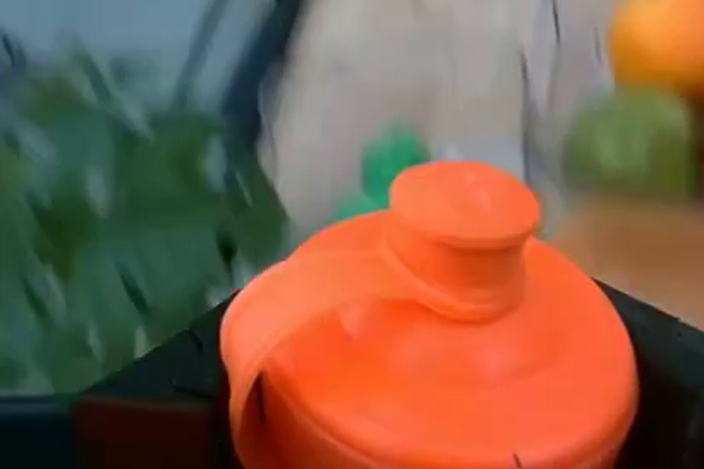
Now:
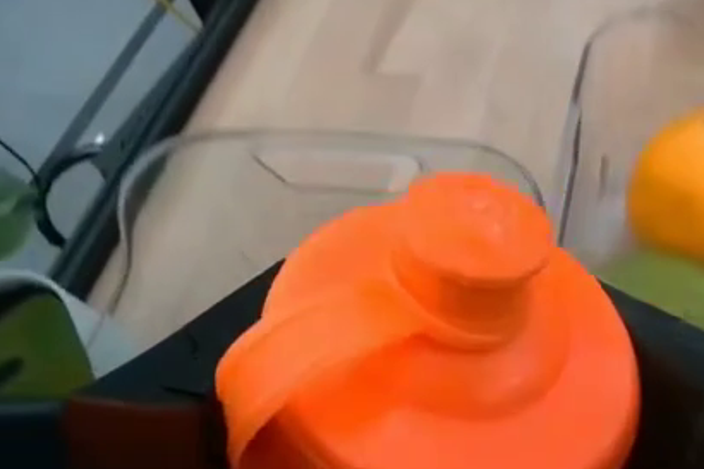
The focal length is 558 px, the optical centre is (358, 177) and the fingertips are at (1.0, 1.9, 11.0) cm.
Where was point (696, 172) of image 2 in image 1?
[643, 28]
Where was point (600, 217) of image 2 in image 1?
[599, 65]
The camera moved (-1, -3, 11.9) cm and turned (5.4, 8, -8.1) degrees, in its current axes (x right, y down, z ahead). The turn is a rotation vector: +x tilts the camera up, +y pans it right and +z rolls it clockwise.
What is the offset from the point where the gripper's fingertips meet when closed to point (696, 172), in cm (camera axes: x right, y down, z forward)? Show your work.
Match in image 1: (643, 28)
Lens distortion: small
With the camera's turn undone = (643, 28) rotated by (-5.4, -8, 8.1) degrees = (560, 123)
Parallax in x = 560 - 696 = -136 px
Pixels from centre = 560 - 358 = 202 px
Depth = (focal length * move right - pixels from centre * move ahead) / parallax = (558 * (-1) - 202 * 11.9) / (-136) = (-558 - 2403.8) / (-136) = -2961.8 / (-136) = 21.8 cm
Right of the camera ≈ 13.4 cm
Down from the camera ≈ -0.2 cm
Offset = (right, down, depth) - fingertips = (13.4, -0.2, 21.8) - (1.0, 1.9, 11.0) = (12.4, -2.1, 10.8) cm
Is that point where the fingertips would close? no
